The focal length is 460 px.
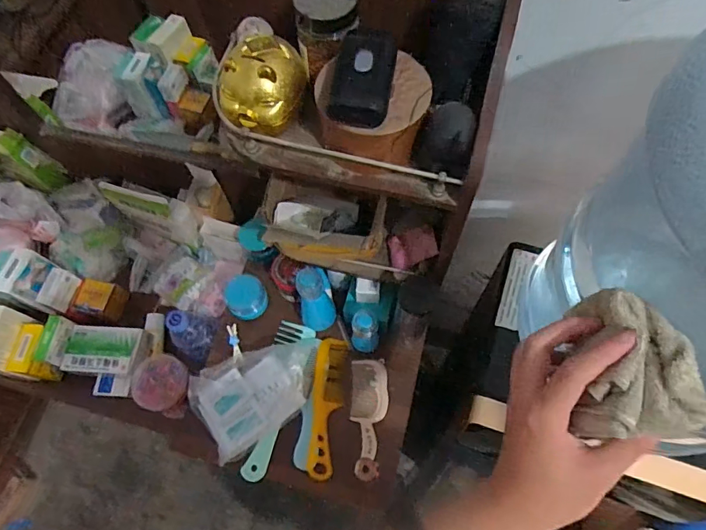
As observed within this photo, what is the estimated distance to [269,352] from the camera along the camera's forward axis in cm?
71.4

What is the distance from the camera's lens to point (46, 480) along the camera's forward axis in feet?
4.696

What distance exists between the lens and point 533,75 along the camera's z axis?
498mm

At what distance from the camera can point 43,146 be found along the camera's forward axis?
0.875 meters

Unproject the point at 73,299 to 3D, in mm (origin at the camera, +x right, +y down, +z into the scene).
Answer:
(-517, 63, 853)

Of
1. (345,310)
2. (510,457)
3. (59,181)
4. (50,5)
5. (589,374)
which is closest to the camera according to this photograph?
(589,374)

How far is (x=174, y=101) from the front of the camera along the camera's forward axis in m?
1.043

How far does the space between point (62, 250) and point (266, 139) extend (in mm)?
700

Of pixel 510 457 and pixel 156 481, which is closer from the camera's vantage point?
pixel 510 457

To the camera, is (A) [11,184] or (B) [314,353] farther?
(A) [11,184]

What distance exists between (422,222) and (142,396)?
51.9 centimetres

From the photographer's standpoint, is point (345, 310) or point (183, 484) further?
point (183, 484)

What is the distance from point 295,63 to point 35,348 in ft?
2.274

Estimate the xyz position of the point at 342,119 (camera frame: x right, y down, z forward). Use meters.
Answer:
(-0.009, -0.124, 0.396)

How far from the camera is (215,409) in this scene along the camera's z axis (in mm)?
688

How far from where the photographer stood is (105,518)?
1389 millimetres

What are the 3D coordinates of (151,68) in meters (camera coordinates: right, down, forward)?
(-0.438, -0.429, 1.006)

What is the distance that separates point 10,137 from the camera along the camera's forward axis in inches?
32.16

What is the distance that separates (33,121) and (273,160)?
0.637 meters

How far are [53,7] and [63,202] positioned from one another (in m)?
0.715

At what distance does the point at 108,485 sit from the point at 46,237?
0.866 m

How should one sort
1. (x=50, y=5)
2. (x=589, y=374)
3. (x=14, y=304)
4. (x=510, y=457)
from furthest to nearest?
(x=50, y=5)
(x=14, y=304)
(x=510, y=457)
(x=589, y=374)

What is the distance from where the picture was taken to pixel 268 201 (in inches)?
22.74
